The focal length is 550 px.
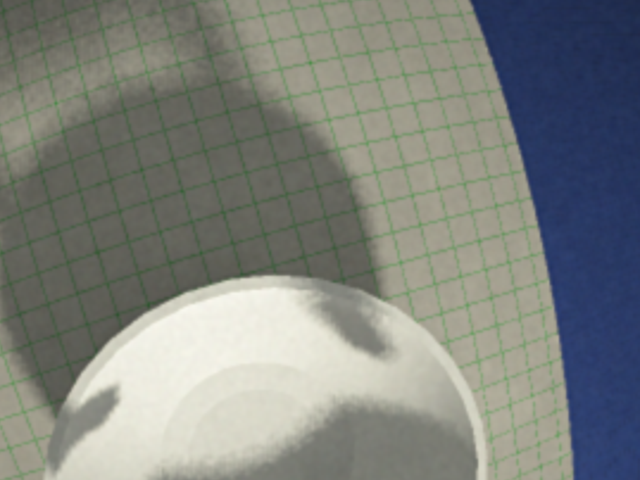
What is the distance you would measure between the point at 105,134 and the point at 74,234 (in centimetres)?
3.3

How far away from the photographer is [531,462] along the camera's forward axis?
0.19 meters

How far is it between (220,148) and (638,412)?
139.6 centimetres

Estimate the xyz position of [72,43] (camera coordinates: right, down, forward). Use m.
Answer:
(-0.078, -0.068, 0.161)

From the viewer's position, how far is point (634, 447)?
3.896ft

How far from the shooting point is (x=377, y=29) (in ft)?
0.60

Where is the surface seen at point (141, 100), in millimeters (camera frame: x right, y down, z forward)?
(-55, -46, 165)

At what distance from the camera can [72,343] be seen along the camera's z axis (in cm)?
15.7

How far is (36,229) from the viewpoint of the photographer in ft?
0.51

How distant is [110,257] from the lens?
0.16 m

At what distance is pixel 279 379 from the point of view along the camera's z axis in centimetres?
16.7

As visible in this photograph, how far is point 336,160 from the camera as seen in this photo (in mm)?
178

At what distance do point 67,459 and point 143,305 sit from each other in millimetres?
56

